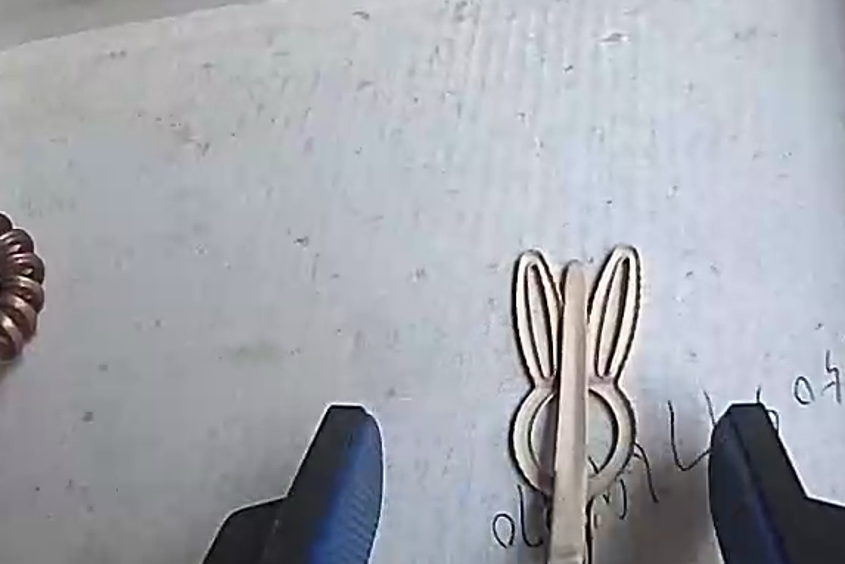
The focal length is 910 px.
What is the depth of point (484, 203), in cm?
16.8
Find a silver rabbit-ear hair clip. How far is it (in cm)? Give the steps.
Pixel: (577, 325)
Edges: (515, 413), (633, 414)
Apparent span = √((633 - 515)² + (414 - 413)²) = 118 px
Actual span ≈ 1.9 cm
Distance from the camera = focal length · actual span / apparent span = 910 · 1.9 / 118 = 14.7 cm
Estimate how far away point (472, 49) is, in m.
0.188
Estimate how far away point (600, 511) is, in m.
0.133
